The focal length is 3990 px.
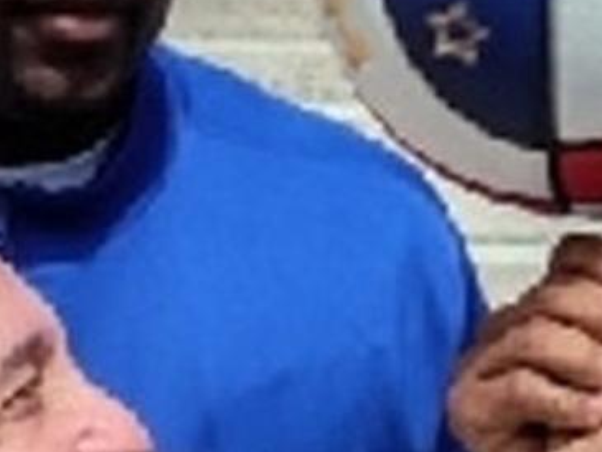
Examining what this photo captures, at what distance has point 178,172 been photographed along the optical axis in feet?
10.3

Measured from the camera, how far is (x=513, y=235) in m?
9.83

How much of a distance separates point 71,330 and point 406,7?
2.02 feet

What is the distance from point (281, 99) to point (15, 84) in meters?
0.47

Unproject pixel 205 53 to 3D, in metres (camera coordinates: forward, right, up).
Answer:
(10.54, -0.25, 0.45)

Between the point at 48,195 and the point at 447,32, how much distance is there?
0.62 metres

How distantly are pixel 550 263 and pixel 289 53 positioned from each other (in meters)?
8.62

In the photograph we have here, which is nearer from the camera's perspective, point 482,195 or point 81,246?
point 482,195

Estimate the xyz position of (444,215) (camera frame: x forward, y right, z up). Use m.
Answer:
(3.24, 0.12, 0.01)

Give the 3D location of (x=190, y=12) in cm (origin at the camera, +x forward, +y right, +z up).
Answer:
(1149, -32, 61)

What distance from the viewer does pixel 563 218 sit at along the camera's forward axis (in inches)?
104

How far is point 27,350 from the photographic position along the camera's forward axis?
2.28m

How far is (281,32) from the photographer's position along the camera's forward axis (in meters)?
11.7

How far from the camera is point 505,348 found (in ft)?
7.91

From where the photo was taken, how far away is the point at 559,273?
243cm

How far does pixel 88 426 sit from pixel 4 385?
55 millimetres

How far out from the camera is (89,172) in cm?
306

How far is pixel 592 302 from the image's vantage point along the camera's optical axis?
2371 mm

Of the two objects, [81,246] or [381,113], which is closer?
[381,113]

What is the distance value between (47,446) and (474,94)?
0.40 m
